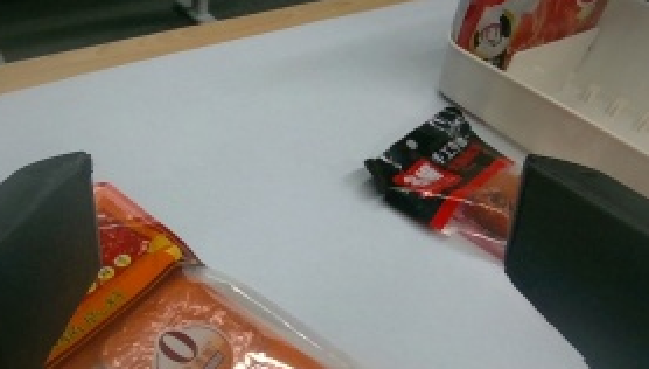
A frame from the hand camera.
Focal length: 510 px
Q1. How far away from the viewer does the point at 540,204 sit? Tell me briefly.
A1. The depth of the point at 540,204 is 93 millimetres.

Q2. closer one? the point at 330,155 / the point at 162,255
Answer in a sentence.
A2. The nearer to the camera, of the point at 330,155 and the point at 162,255, is the point at 162,255.

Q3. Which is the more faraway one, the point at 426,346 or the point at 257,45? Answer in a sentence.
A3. In terms of distance to the camera, between the point at 426,346 and the point at 257,45 the larger belongs to the point at 257,45.

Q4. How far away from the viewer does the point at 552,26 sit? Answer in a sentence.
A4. The distance between the lens and the point at 552,26 is 434 millimetres.

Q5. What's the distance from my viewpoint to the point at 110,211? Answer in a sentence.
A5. From the lens, the point at 110,211 is about 284 millimetres away.

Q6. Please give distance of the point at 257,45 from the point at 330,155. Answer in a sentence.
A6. The direct distance between the point at 257,45 and the point at 330,155 works out to 165 millimetres.

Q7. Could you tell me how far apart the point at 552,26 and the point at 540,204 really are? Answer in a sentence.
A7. Measured point to point, the point at 552,26 and the point at 540,204 are 393 millimetres apart.

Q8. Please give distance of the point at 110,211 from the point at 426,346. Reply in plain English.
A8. Straight-line distance, the point at 110,211 to the point at 426,346: 190 millimetres.

